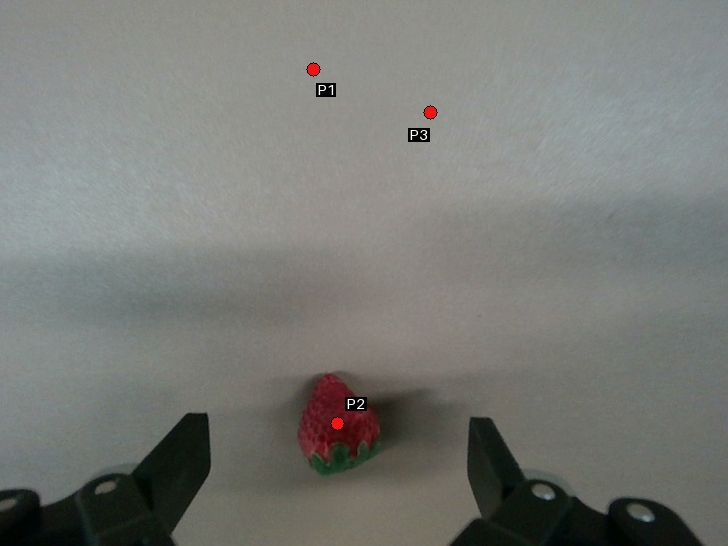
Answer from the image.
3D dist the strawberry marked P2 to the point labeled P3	12.1 cm
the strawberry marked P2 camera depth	15.9 cm
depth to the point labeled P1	16.6 cm
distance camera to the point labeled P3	16.7 cm
